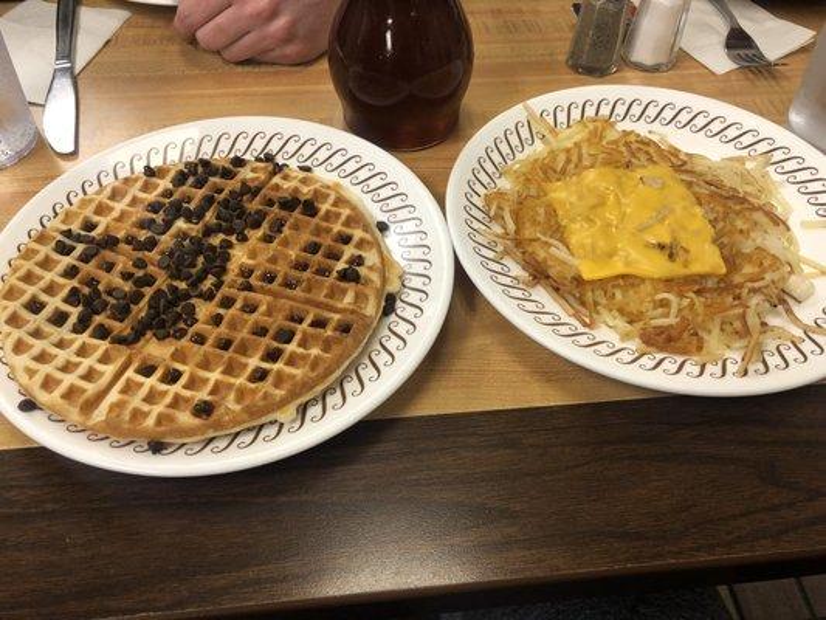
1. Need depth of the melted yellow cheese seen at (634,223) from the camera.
Somewhere near 51.3 cm.
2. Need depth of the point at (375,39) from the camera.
Somewhere near 55.8 cm.
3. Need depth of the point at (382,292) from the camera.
Somewhere near 50.4 cm.
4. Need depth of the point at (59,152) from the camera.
Somewhere near 60.7 cm.
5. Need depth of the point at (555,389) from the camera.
Somewhere near 49.2 cm.
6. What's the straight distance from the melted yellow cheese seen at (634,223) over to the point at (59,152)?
They're about 33.5 cm apart.
